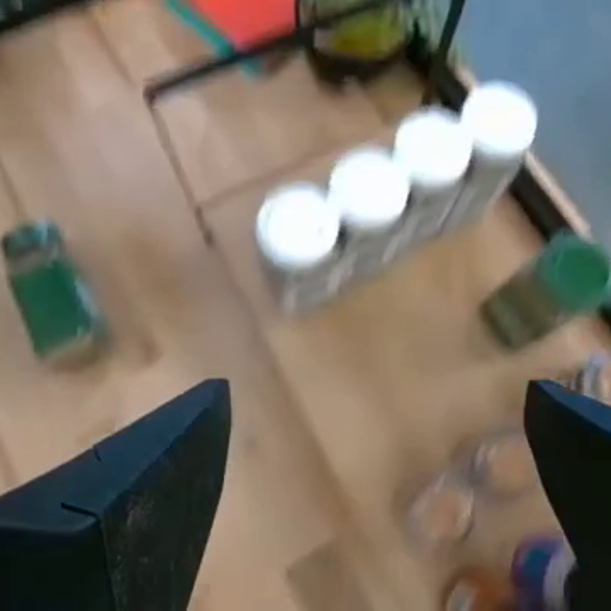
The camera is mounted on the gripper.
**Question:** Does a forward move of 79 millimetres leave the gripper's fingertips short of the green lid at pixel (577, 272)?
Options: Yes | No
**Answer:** Yes

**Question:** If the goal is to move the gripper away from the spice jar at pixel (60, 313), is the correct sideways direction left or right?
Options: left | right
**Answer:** right

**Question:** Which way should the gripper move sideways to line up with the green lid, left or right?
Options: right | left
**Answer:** right

